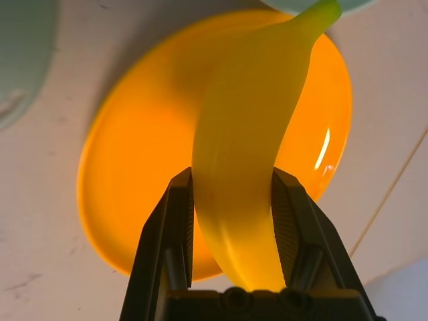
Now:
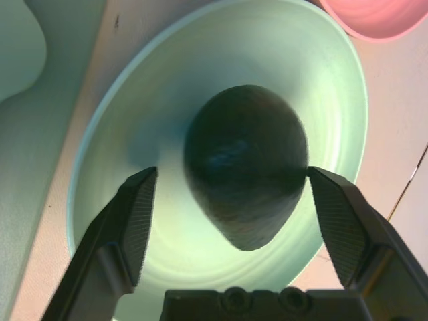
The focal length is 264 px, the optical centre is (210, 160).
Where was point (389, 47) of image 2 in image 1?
out of view
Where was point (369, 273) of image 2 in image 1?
on the gripper
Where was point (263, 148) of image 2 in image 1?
out of view
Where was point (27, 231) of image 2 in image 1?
out of view
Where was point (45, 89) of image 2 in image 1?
out of view
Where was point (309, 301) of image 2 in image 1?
on the gripper
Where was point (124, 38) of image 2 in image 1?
out of view
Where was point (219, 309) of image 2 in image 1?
on the gripper
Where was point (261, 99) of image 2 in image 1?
out of view
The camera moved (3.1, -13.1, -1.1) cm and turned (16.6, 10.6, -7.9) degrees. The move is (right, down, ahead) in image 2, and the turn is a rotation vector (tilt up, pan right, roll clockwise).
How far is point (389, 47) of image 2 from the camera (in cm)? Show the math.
In image 1: out of view, so can't triangulate
Depth ≈ 20.0 cm
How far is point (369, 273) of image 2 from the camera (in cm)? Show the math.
In image 1: it moves with the camera, so can't triangulate
Depth ≈ 7.6 cm
